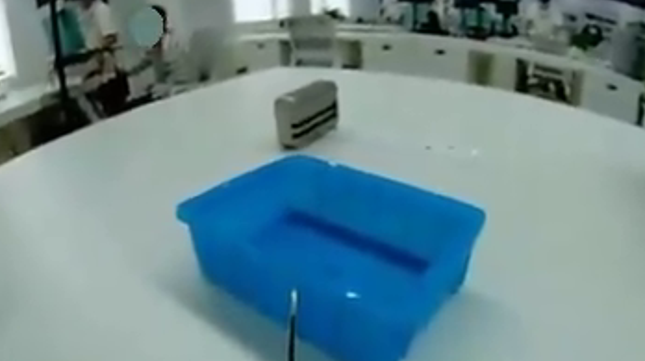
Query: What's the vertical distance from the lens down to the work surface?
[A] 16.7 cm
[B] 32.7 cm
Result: A
